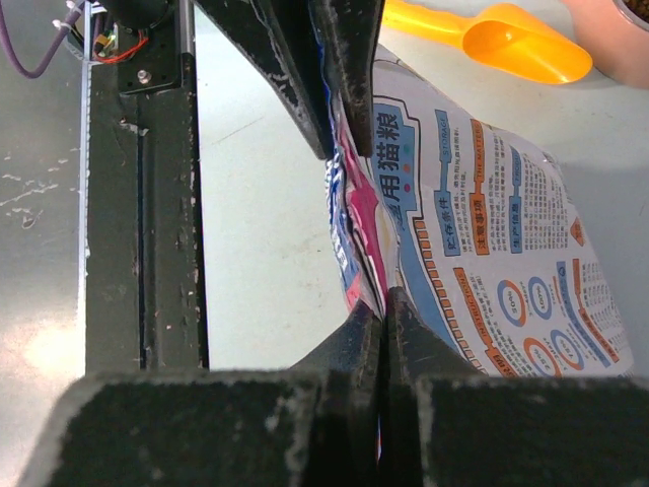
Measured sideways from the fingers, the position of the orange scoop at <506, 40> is 11.6 cm right.
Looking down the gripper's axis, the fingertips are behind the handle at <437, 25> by 35.3 cm.
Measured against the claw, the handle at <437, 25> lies right.
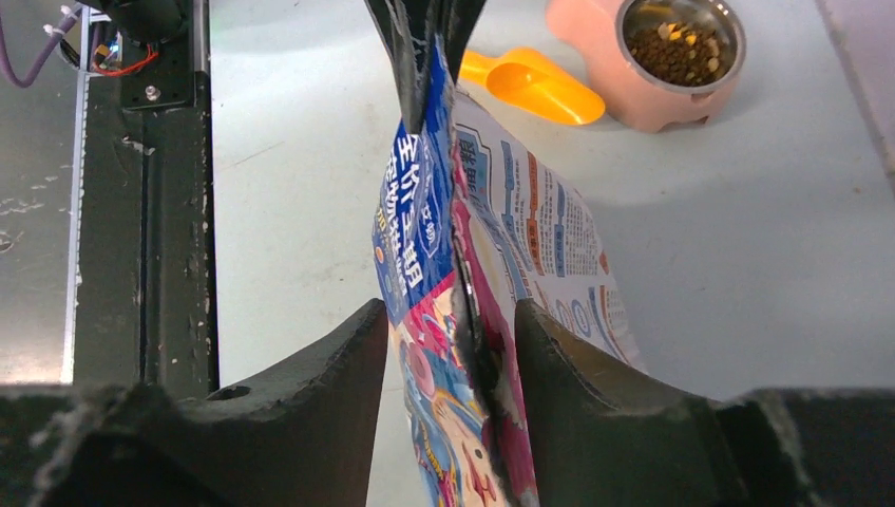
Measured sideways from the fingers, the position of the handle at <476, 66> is 2.6 cm right.
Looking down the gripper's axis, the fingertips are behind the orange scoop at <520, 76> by 34.7 cm.
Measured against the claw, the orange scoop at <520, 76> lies right.
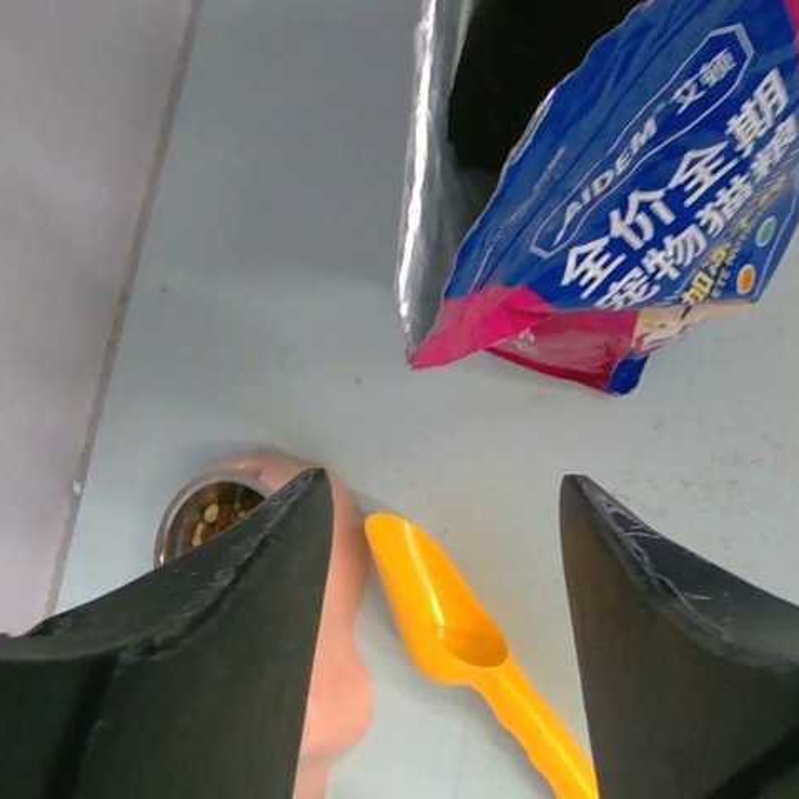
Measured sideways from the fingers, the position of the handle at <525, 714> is 4.7 cm right.
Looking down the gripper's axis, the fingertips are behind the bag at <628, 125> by 8.5 cm.
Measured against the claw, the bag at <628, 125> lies right.
